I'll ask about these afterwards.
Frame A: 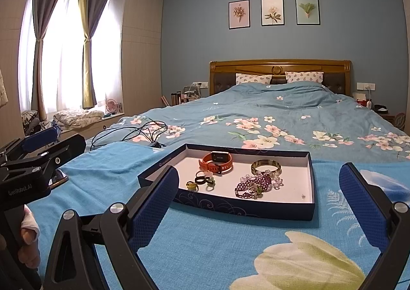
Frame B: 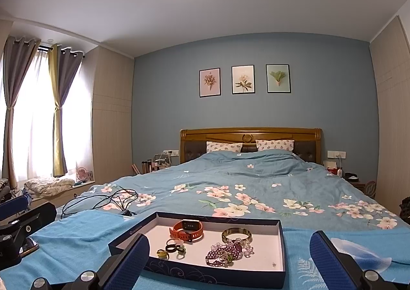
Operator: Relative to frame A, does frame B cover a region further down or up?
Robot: up
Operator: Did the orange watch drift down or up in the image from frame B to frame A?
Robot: up
